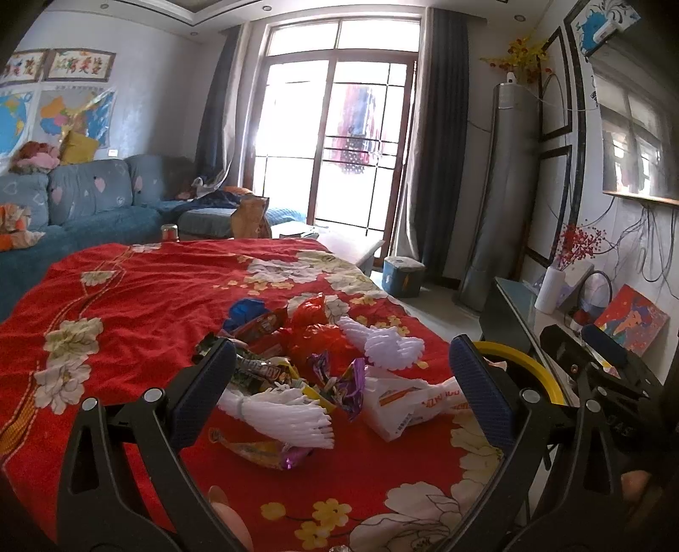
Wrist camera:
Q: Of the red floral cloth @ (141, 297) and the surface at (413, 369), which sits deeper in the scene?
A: red floral cloth @ (141, 297)
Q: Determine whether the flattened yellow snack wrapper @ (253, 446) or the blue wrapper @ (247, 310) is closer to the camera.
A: flattened yellow snack wrapper
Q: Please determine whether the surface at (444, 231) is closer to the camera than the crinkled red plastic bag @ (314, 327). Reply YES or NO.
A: NO.
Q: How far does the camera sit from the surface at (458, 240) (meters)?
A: 2.030
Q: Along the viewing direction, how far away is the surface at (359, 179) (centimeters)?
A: 241.9
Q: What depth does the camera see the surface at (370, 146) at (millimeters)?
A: 2293
